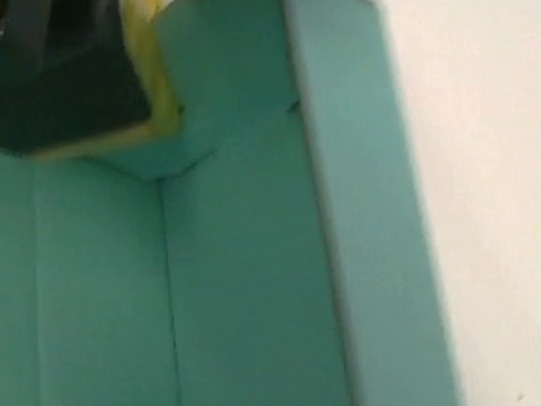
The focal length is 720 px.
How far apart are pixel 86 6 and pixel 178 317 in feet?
0.37

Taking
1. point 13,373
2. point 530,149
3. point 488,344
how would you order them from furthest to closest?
point 530,149 → point 488,344 → point 13,373

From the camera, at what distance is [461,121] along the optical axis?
340 mm

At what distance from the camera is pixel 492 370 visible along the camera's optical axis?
0.995 ft

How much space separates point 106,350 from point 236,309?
0.138 ft

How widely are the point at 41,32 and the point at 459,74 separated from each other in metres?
0.27

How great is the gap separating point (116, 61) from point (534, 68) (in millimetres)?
310

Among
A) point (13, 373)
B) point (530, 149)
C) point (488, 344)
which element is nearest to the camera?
point (13, 373)

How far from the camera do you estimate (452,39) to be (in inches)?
13.99

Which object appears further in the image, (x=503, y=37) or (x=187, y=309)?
(x=503, y=37)

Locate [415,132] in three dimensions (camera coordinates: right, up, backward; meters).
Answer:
(0.066, 0.032, -0.319)

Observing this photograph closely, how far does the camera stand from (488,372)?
30.1 centimetres

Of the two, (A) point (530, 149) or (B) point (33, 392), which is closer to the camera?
(B) point (33, 392)

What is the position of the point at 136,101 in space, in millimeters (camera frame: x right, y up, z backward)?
(-29, 22, -162)

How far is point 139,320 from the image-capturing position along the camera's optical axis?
0.22 meters

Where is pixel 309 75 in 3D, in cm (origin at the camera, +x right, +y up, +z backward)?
(0.8, 2.5, -14.3)

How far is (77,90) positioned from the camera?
0.15 m

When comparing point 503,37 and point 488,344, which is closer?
point 488,344

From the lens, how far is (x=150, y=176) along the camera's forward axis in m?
0.23

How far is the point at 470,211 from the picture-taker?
32.6cm

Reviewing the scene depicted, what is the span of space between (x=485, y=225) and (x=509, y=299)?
0.04m

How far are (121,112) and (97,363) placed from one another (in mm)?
83

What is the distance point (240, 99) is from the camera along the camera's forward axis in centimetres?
18.8
